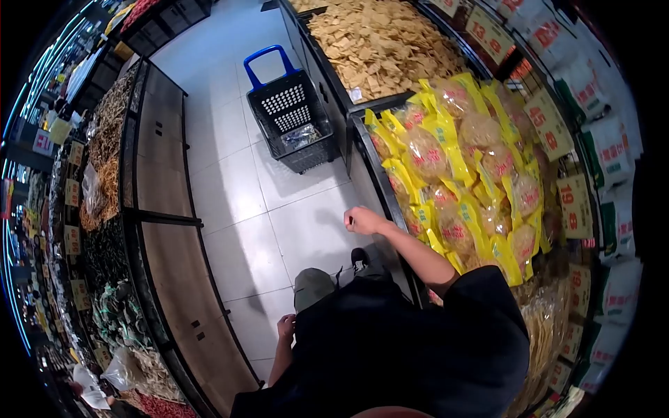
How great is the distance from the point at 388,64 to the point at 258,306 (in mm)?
1822

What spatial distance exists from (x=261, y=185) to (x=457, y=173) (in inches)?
56.75

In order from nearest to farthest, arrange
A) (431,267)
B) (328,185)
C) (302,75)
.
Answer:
(431,267) → (302,75) → (328,185)

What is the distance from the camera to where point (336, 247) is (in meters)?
1.541

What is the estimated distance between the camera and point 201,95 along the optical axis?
2.018 m

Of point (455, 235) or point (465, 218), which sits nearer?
point (465, 218)

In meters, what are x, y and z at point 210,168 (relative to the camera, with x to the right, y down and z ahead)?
(-1.037, -0.391, 1.770)

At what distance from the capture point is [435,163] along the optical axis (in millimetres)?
537

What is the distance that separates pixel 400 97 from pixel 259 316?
179.2 centimetres

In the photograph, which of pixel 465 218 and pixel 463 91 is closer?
pixel 465 218

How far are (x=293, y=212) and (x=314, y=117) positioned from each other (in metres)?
0.733

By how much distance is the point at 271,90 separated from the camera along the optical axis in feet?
3.762

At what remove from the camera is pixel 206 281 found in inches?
57.16

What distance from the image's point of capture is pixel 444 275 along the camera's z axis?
39.8 centimetres

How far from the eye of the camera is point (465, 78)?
51.6cm

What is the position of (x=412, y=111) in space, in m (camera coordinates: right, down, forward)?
(0.317, -0.347, 0.644)

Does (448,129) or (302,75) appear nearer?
(448,129)

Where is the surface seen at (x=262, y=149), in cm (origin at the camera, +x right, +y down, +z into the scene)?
(-50.7, -52.2, 173.8)

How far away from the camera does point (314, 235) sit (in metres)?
1.557

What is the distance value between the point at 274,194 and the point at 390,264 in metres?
0.986

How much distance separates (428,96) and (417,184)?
0.996 ft

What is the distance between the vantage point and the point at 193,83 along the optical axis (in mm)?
2135

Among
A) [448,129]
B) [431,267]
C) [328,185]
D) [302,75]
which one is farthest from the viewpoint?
[328,185]
